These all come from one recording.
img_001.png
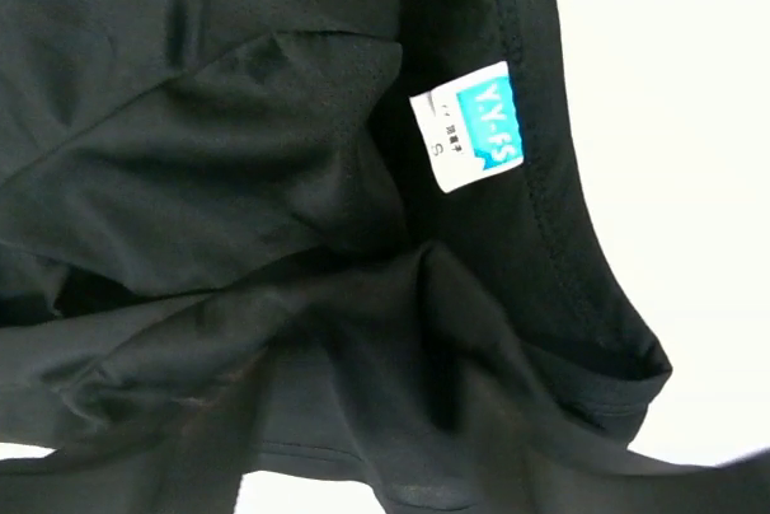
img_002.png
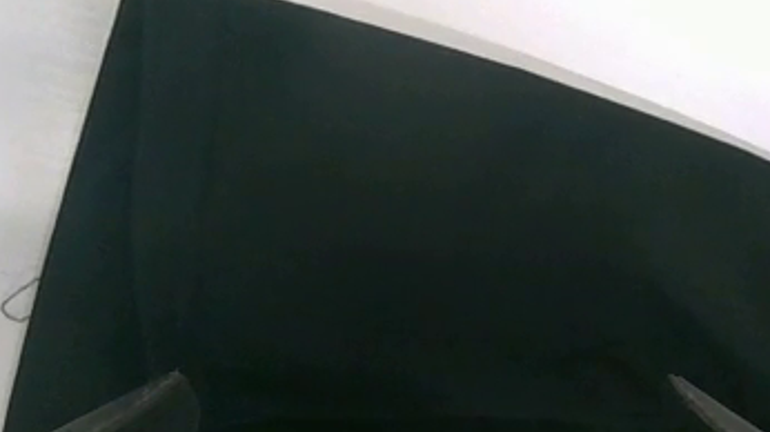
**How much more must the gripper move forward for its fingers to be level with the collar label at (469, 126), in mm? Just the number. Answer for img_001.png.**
35

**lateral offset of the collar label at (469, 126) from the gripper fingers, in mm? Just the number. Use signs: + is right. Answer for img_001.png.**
28

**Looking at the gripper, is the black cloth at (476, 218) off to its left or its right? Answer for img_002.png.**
right

